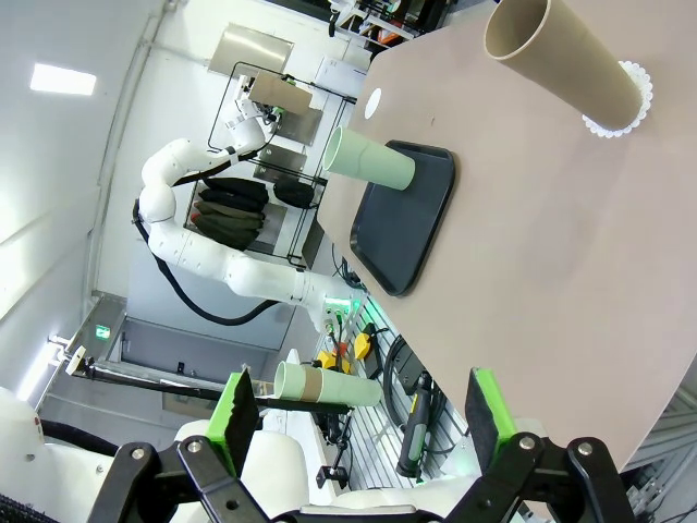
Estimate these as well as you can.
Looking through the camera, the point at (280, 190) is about four hundred twenty-three centimetres away.
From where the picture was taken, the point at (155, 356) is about four hundred seventy-two centimetres away.
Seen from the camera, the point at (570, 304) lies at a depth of thirty-five centimetres.
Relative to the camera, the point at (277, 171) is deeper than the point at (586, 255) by four hundred four centimetres.
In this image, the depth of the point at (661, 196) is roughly twenty-seven centimetres.
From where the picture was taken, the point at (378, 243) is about eighty centimetres away.
